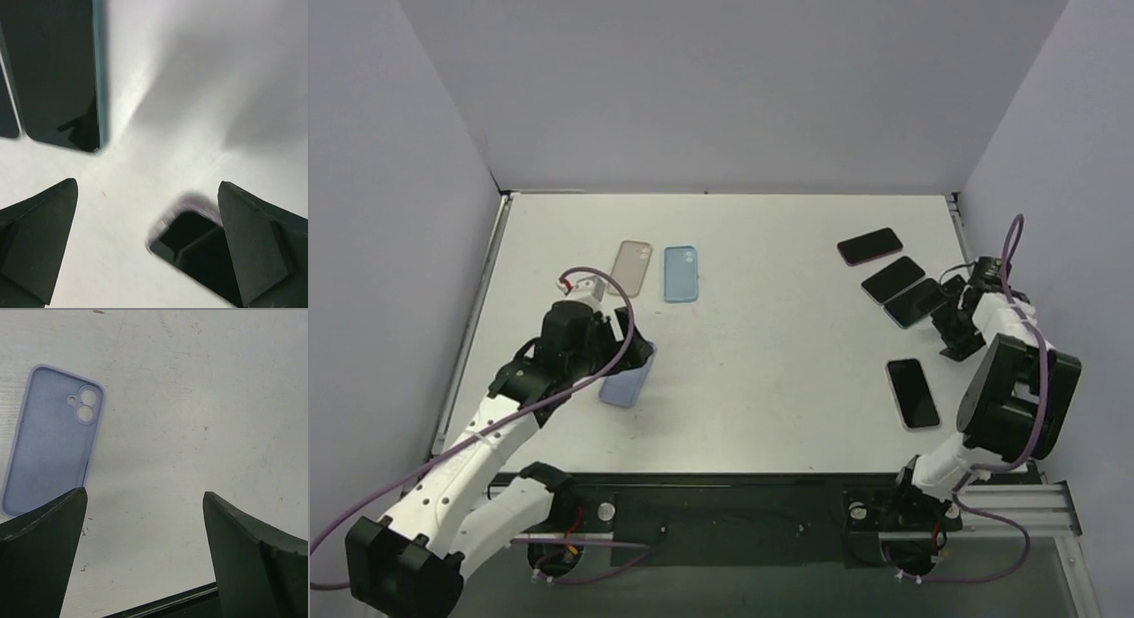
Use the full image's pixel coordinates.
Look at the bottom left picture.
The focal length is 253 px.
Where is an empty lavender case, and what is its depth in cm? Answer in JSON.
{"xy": [54, 438], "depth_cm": 25.8}
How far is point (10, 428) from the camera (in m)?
0.241
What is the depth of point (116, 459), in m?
0.288
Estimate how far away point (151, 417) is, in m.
0.301
